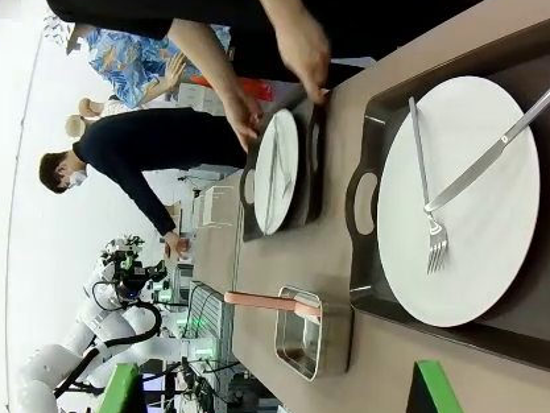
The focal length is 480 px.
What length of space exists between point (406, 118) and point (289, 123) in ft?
1.40

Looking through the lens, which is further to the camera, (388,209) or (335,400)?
(335,400)

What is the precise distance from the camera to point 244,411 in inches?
88.23

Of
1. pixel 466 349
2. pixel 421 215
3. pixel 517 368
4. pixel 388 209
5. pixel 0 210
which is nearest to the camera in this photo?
pixel 517 368

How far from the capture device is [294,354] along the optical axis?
2.601ft

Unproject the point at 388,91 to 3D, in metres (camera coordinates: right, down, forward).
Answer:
(0.144, -0.149, 0.593)

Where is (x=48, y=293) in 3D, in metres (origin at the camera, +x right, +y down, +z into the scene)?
(-2.261, 0.826, 4.337)

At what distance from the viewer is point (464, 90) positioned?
1.519ft

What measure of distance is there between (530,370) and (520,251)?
10.6cm

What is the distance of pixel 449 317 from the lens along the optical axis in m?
0.44

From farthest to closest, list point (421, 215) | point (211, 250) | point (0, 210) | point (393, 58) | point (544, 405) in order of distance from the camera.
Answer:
point (0, 210) → point (211, 250) → point (393, 58) → point (421, 215) → point (544, 405)

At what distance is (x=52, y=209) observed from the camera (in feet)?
14.46

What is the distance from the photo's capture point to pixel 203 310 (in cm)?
263.8

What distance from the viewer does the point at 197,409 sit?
240.1 centimetres

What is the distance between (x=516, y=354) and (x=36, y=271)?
4744mm

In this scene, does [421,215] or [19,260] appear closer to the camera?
[421,215]

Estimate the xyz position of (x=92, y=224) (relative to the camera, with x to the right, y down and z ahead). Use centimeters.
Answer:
(-181.3, 16.1, 453.8)

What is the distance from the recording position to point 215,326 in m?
2.32

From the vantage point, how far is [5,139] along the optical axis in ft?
14.02

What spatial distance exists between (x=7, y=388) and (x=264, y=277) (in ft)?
14.28

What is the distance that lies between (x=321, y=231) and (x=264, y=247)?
309 millimetres

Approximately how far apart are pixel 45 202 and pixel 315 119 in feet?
13.90

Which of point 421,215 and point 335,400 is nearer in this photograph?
point 421,215
